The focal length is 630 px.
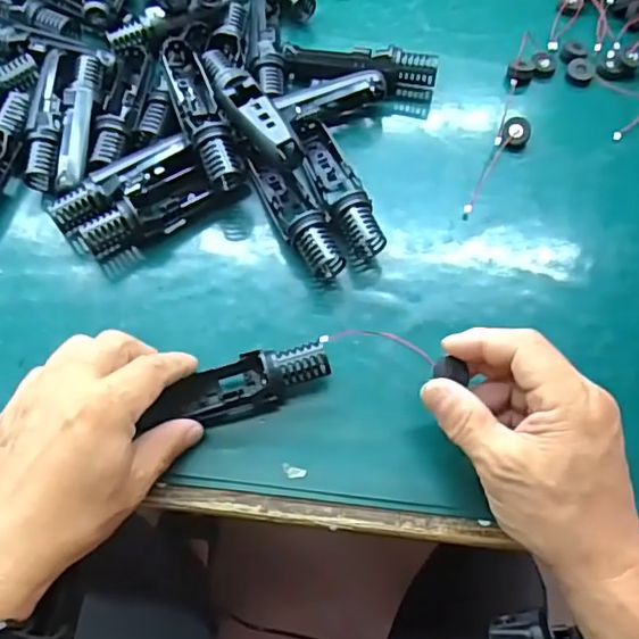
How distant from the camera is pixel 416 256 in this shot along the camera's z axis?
439mm

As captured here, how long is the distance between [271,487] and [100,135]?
277mm

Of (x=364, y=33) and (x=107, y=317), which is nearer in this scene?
(x=107, y=317)

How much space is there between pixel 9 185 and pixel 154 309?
0.510 feet

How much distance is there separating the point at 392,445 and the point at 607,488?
125mm

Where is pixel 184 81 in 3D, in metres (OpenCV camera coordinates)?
(-0.101, -0.178, 0.473)

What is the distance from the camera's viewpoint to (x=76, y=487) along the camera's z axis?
0.295m

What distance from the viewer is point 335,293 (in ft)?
1.413

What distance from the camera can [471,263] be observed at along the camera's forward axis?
43.7 centimetres

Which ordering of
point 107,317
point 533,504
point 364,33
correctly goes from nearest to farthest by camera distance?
1. point 533,504
2. point 107,317
3. point 364,33

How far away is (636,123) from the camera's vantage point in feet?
1.573

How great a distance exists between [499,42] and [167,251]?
0.321 m

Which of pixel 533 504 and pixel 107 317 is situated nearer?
pixel 533 504

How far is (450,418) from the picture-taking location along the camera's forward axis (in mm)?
328

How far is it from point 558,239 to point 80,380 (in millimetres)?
325

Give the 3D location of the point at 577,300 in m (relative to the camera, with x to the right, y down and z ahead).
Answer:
(0.171, -0.012, 0.421)

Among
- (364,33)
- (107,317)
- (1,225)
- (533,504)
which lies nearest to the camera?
(533,504)

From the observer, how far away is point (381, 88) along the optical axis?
1.559 feet

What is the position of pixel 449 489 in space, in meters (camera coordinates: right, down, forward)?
(0.076, 0.100, 0.371)

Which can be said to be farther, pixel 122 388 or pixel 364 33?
pixel 364 33

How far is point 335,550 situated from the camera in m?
0.991

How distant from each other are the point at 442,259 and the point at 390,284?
4.3cm

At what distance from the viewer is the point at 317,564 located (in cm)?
99.2
